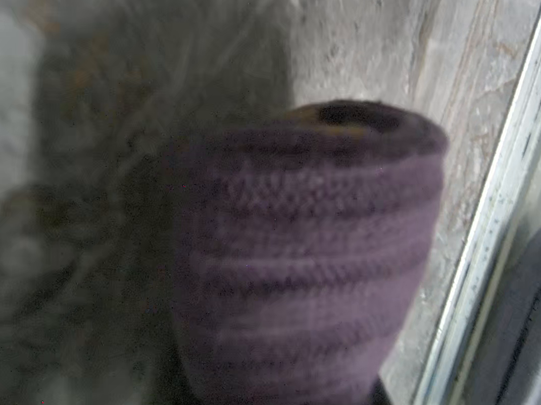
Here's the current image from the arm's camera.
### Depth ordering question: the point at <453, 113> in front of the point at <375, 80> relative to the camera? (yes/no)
No.

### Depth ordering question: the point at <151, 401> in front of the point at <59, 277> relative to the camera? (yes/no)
No.

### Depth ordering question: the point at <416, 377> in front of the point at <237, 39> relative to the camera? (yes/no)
No.

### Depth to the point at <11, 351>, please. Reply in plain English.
Estimated at 2.8in.

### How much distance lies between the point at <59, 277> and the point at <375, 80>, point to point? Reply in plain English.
roughly 3.7in

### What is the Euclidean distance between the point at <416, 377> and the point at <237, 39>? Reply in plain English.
Just about 8.2in.

